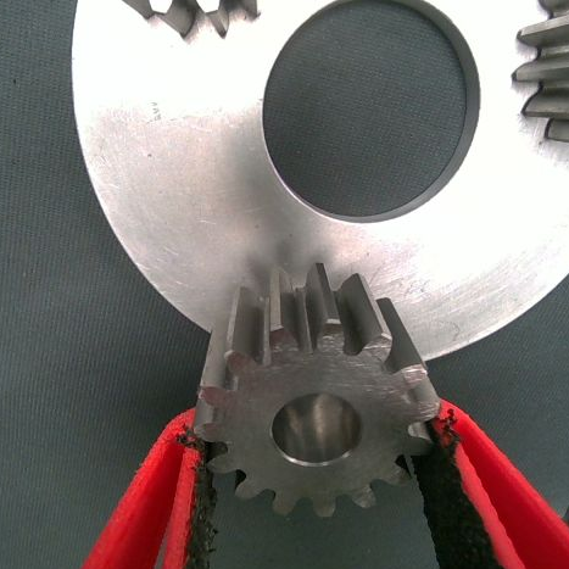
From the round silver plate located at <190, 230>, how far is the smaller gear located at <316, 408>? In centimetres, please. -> ~5.5 centimetres
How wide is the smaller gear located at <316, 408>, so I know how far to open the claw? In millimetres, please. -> ~38 millimetres
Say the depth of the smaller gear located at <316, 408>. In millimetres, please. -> ~85 millimetres
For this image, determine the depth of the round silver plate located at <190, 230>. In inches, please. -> ~4.6 inches
